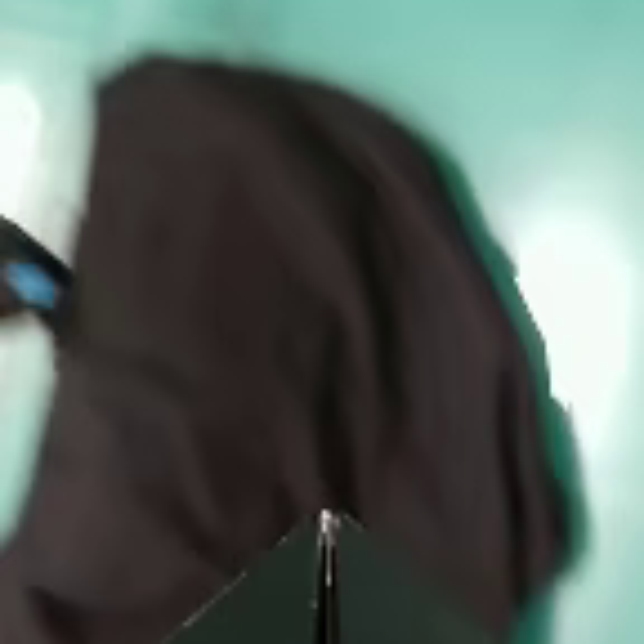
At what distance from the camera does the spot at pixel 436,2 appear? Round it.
0.46 m
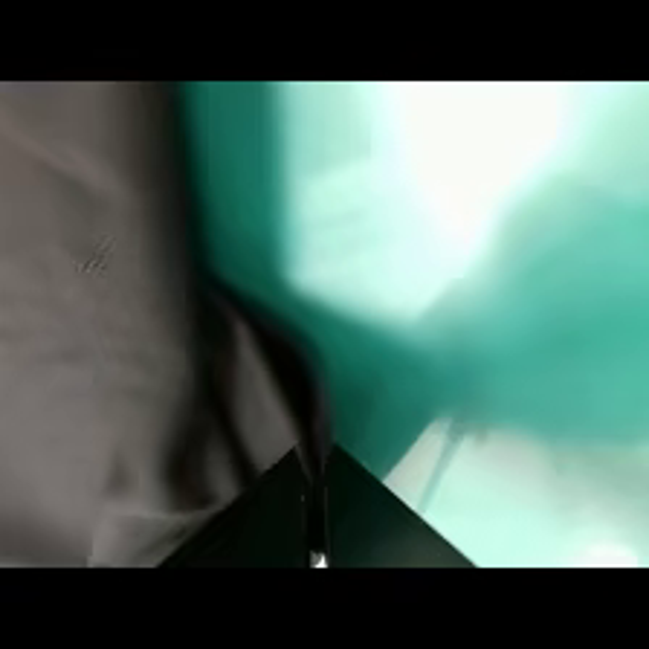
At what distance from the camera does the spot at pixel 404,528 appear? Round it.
0.11 m
